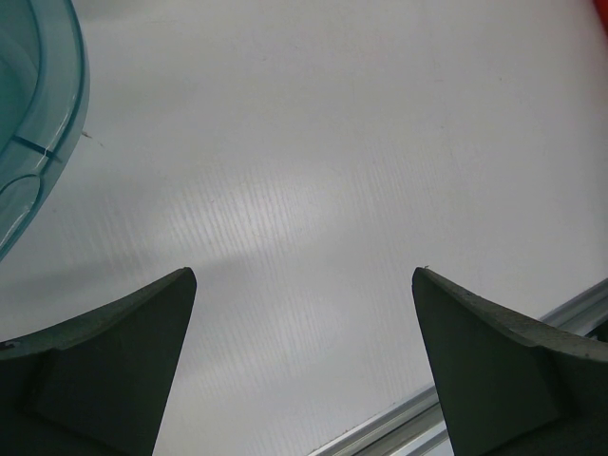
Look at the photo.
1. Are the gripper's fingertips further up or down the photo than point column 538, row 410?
up
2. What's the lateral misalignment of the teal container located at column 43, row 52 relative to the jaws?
108 millimetres left
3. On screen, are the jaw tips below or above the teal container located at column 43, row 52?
below
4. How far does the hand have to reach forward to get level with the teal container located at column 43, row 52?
74 millimetres
